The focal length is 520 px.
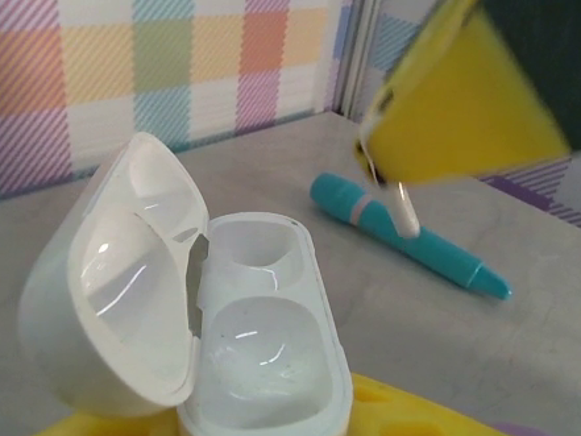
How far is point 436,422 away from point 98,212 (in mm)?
52

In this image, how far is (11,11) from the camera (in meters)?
0.483

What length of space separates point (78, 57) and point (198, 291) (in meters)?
0.558

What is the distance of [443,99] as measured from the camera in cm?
11.2

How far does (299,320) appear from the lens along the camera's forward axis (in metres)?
0.076

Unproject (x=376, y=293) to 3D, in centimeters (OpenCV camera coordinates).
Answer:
(8.2, 7.2, 50.5)

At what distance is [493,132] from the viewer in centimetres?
11.0

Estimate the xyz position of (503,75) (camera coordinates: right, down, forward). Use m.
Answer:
(0.042, -0.028, 0.104)

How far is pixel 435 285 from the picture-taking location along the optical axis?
0.530 metres

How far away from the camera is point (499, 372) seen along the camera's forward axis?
1.455 feet

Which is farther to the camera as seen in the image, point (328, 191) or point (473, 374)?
point (328, 191)

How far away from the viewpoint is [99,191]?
7.0 cm

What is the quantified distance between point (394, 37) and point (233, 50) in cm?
29.7

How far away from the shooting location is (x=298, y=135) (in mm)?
794

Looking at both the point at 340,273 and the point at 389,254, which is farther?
the point at 389,254

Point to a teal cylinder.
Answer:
(415, 244)

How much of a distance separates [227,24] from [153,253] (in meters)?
0.673

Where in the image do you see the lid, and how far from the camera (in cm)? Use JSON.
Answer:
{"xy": [116, 285], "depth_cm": 6.0}

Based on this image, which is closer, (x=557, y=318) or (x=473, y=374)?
(x=473, y=374)
